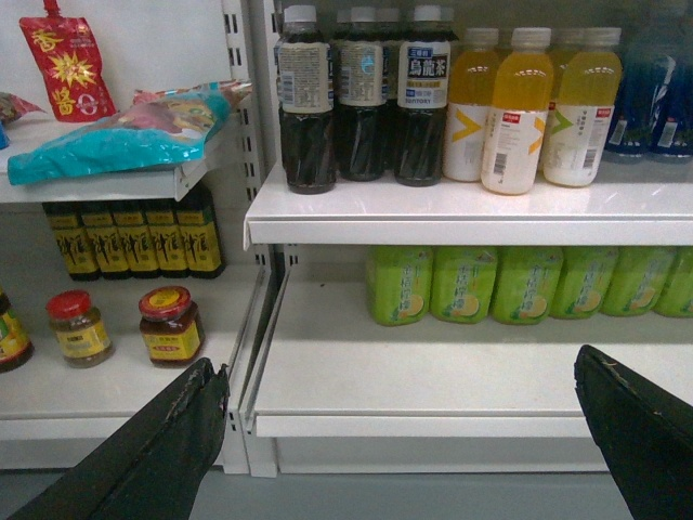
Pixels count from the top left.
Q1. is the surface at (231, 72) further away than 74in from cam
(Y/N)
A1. N

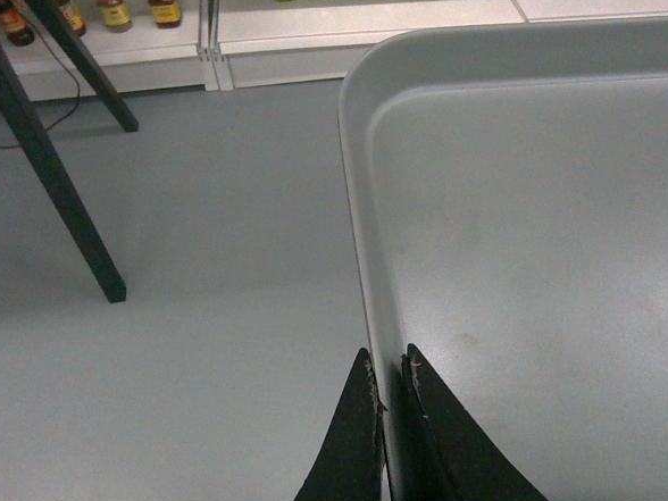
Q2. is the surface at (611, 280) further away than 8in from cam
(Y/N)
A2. N

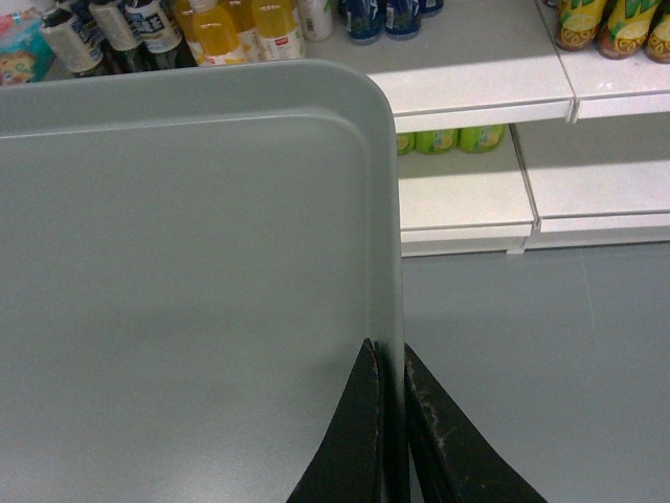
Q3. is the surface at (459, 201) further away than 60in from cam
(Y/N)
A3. N

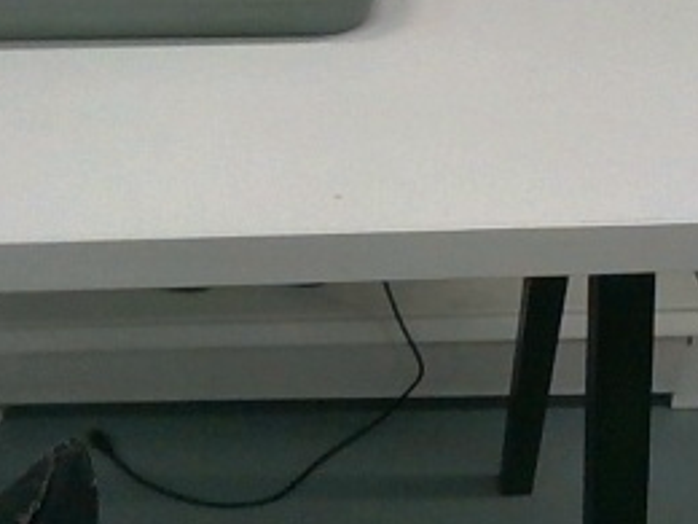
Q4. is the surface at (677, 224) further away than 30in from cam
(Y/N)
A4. N

